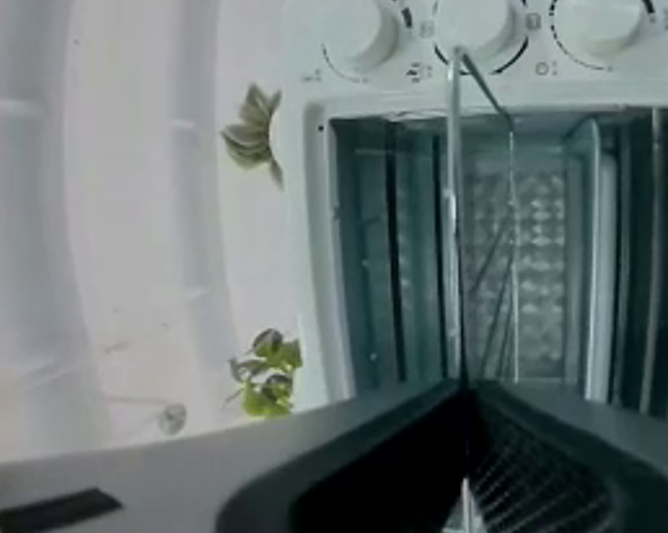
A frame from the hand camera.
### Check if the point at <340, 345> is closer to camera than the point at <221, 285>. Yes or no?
yes

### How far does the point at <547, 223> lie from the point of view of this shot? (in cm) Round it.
38 centimetres

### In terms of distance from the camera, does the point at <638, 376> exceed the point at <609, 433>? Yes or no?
yes

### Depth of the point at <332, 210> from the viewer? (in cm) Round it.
23 centimetres

